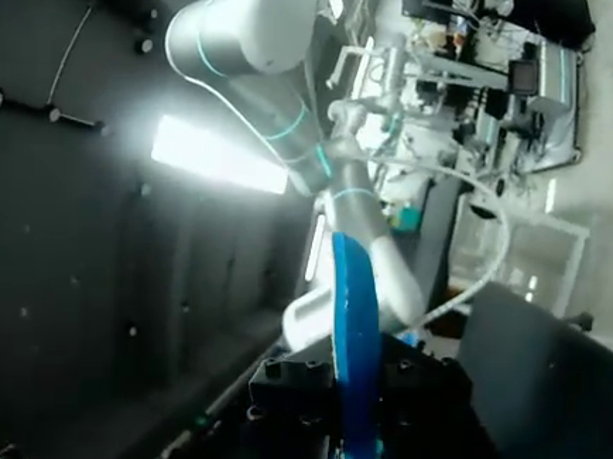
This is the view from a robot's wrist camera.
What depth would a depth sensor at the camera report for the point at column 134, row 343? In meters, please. The point at column 134, row 343 sits about 2.93 metres away.
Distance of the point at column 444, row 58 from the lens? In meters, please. Somewhere near 1.56 metres.
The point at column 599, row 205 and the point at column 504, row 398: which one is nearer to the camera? The point at column 504, row 398, it seems.
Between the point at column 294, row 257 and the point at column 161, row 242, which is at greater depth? The more distant is the point at column 294, row 257.
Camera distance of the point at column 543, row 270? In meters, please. Roughly 1.35 metres.
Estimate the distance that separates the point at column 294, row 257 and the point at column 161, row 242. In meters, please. About 3.05 metres.
